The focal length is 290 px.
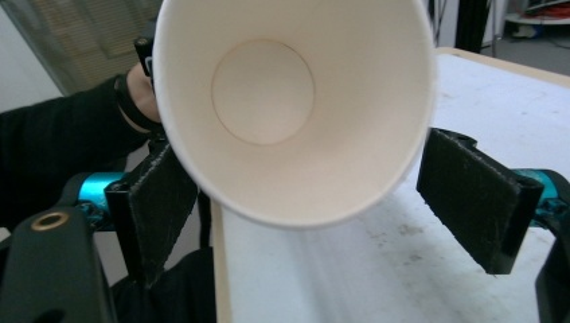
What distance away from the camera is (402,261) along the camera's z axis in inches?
9.75

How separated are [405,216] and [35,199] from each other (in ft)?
1.320

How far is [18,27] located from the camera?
1824 millimetres

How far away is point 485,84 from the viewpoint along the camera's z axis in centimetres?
47.1

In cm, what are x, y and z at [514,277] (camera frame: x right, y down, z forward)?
(17.1, 8.7, 21.6)

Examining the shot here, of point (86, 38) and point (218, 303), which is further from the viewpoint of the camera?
point (86, 38)

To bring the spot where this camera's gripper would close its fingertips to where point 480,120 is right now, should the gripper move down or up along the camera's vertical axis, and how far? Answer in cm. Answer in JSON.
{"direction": "up", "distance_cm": 6.1}

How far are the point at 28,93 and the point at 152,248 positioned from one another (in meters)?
2.527

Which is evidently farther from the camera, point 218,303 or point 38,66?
point 38,66

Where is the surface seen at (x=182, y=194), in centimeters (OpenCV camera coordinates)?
(-3.1, 1.0, 9.0)

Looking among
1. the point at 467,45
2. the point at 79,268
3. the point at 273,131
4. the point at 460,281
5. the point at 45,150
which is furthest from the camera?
the point at 467,45

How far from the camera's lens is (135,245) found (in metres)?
0.070

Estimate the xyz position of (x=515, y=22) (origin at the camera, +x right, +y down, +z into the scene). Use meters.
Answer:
(1.948, -1.172, 2.449)

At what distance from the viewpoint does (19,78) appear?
6.145 feet

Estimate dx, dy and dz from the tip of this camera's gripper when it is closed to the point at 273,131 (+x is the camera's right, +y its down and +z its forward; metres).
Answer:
(-0.014, -0.020, 0.020)

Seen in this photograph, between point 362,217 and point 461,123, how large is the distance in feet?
0.721

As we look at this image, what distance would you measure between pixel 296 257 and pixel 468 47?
146.4 centimetres

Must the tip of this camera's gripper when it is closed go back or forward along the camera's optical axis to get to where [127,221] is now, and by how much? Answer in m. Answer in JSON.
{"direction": "back", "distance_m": 0.044}

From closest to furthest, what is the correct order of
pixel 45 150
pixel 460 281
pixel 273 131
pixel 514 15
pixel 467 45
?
pixel 273 131 < pixel 460 281 < pixel 45 150 < pixel 467 45 < pixel 514 15

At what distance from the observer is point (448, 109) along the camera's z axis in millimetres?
432

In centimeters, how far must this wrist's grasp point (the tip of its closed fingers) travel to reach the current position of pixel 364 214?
20.7

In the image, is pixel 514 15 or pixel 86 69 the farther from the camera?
pixel 514 15

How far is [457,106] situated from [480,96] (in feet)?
0.153

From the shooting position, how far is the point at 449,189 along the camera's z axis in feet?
0.302

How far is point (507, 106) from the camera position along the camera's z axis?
0.405 metres

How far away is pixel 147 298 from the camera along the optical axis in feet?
1.206

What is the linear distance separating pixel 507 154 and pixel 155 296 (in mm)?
460
